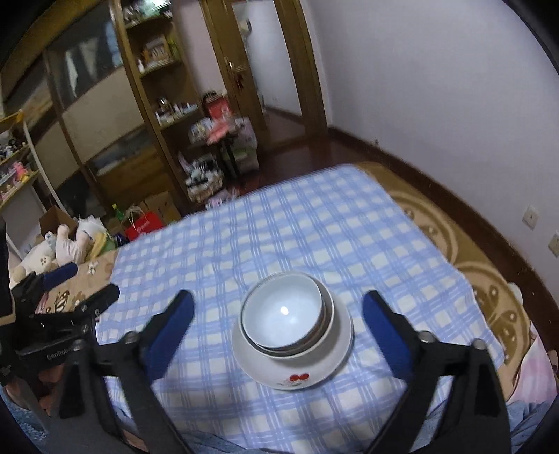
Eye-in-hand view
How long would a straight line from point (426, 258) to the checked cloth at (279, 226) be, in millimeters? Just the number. 345
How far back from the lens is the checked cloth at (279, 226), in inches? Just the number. 20.8
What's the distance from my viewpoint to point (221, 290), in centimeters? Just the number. 42.3
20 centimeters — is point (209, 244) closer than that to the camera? no
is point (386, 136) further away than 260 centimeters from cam no
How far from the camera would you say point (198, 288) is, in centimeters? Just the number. 44.3
